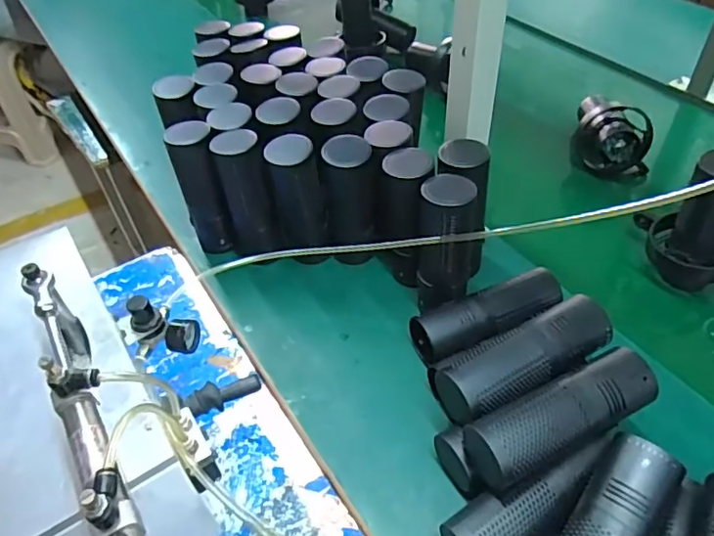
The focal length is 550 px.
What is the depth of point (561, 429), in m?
0.431
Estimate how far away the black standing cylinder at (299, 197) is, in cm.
66.1
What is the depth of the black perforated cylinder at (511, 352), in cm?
50.7
